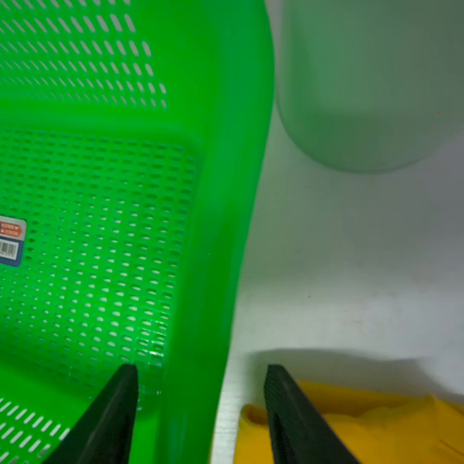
Measured sideways from the fingers, the position of the yellow t-shirt at pixel [385, 425] is 8.8 centimeters to the right.
To line up on the yellow t-shirt at pixel [385, 425], the camera view shows the gripper should go down.
The camera sees the yellow t-shirt at pixel [385, 425] at a depth of 12.1 centimeters.
